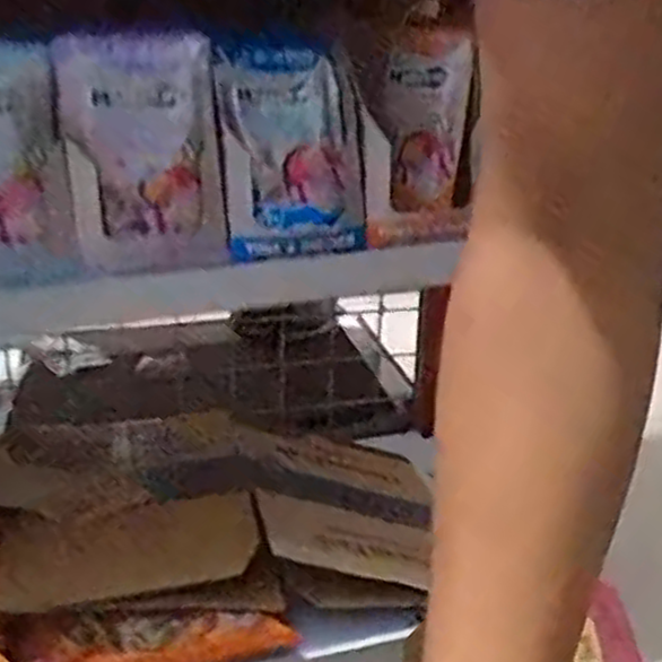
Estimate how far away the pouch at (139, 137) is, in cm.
55.8
